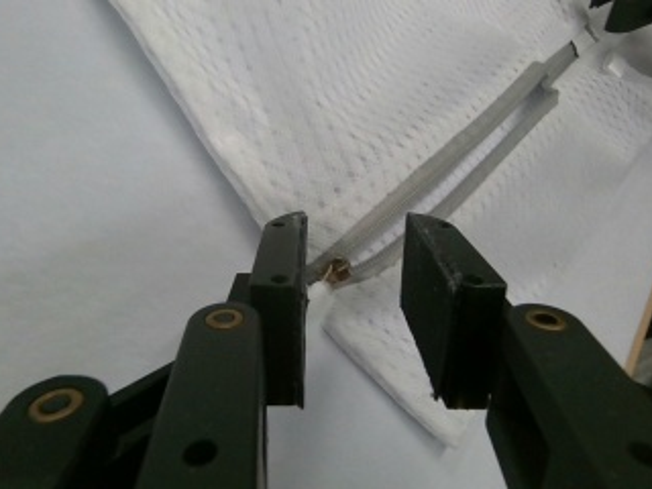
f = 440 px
- viewer distance to pixel (255,212) (millimeters): 134
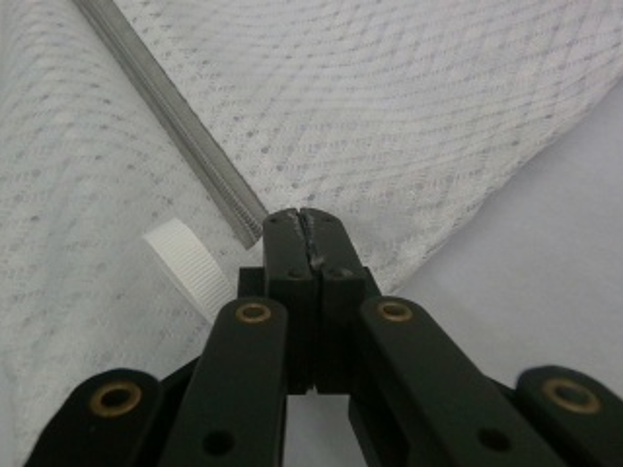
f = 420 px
- viewer distance to pixel (472,209) (millimeters): 104
